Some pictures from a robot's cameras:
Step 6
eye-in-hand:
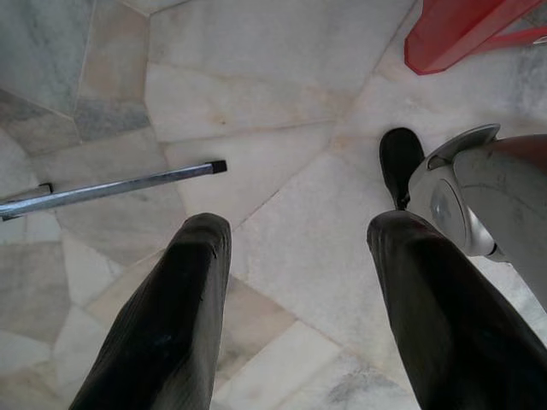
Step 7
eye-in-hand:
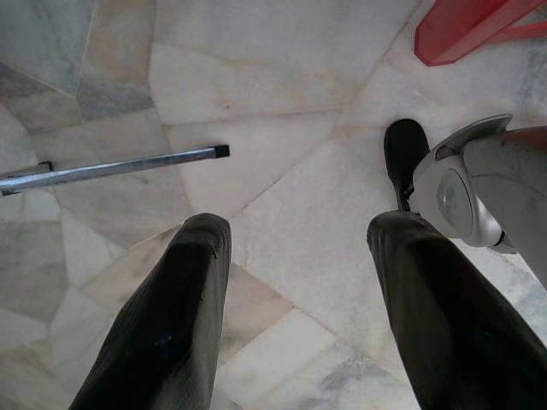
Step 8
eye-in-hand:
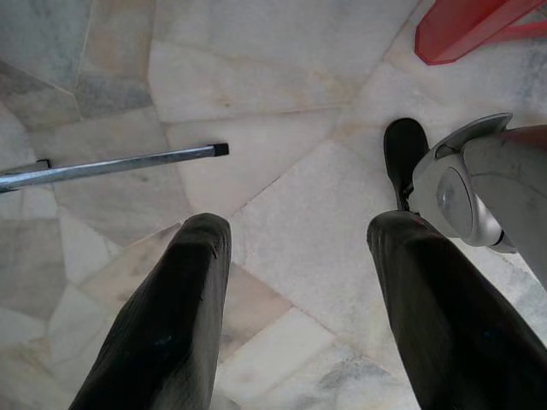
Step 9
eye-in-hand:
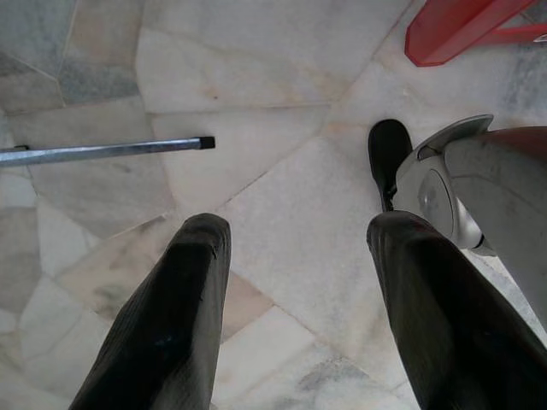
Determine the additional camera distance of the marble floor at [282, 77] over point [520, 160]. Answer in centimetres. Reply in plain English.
The marble floor at [282, 77] sits 43.7cm further back.
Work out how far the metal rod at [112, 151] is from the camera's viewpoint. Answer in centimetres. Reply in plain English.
Depth: 50.9cm.
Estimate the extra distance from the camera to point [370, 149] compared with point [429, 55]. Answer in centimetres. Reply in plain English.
9.0cm.
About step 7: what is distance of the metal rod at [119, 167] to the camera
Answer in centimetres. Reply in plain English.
Approximately 51.3cm.
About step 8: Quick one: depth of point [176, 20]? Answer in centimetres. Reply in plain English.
Approximately 61.4cm.
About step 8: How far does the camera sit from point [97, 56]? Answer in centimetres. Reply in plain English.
About 65.4cm from the camera.
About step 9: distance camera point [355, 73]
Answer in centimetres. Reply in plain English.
Point [355, 73] sits about 59.1cm away.
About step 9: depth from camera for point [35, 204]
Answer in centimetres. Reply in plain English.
It's about 74.2cm away.
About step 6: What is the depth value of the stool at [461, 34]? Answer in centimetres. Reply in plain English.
Around 38.7cm.
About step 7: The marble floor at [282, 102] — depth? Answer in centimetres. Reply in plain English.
62.2cm, roughly.
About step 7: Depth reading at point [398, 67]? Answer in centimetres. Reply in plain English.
I'd estimate 58.0cm.
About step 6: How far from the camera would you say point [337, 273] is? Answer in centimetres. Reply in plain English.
Its depth is about 67.3cm.
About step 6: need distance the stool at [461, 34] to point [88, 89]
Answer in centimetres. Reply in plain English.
About 64.7cm, straight-line.
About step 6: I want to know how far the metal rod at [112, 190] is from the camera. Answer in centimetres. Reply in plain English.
It's 51.7cm away.
